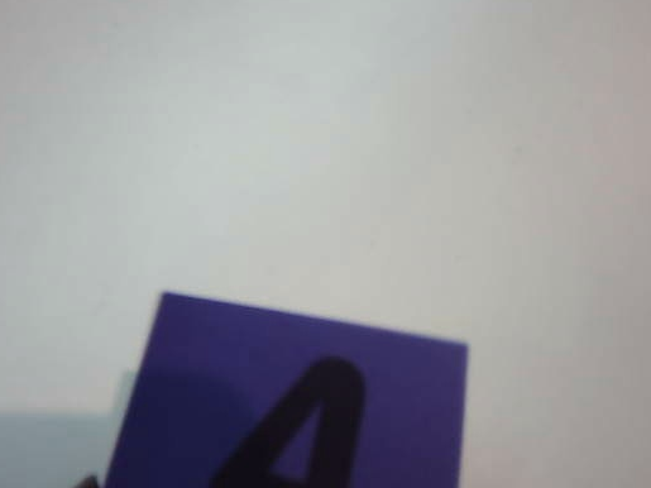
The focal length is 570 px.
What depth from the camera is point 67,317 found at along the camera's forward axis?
0.18m

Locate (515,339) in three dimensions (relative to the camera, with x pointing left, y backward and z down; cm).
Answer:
(-6.9, -20.7, 3.5)

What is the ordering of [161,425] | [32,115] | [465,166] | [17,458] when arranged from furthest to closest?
[465,166] → [32,115] → [17,458] → [161,425]

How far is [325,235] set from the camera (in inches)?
8.24

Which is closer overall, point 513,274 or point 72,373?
point 72,373

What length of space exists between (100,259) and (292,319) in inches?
4.79

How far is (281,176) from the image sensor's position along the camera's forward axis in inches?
8.48

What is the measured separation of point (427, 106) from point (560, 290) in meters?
0.09

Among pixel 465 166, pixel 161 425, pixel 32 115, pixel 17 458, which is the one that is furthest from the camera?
pixel 465 166

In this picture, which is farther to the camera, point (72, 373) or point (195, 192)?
point (195, 192)

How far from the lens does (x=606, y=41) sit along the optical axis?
0.902ft

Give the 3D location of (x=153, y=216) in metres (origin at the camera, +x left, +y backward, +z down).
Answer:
(0.060, -0.200, -0.009)

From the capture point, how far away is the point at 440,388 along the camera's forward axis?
0.302 feet

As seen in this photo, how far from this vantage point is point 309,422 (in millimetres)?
85

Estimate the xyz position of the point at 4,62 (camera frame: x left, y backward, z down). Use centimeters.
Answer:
(11.7, -21.2, -6.6)

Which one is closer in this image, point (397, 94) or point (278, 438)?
point (278, 438)

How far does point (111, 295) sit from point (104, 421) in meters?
0.04

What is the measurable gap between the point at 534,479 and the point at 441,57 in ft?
0.56

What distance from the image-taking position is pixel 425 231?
8.57 inches

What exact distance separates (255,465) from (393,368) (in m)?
0.03

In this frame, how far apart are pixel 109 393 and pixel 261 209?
80mm

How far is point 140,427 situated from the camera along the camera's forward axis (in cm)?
8.3

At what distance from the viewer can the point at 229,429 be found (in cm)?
8.3
